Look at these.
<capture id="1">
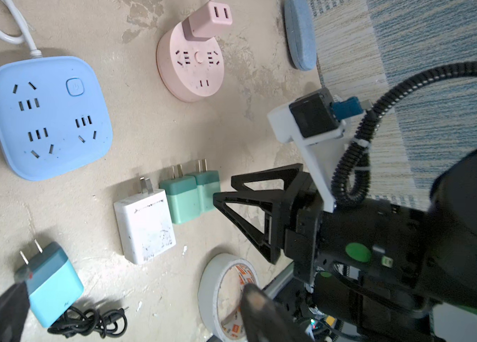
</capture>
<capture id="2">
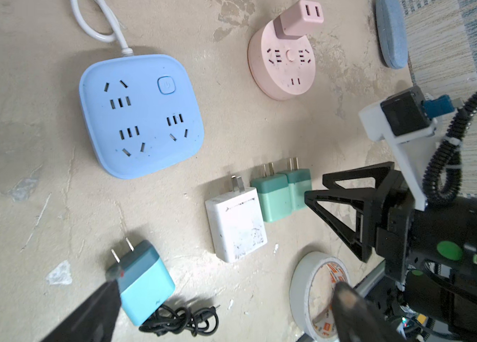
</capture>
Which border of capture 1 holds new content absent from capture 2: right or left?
right
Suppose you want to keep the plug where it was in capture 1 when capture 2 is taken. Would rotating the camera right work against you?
no
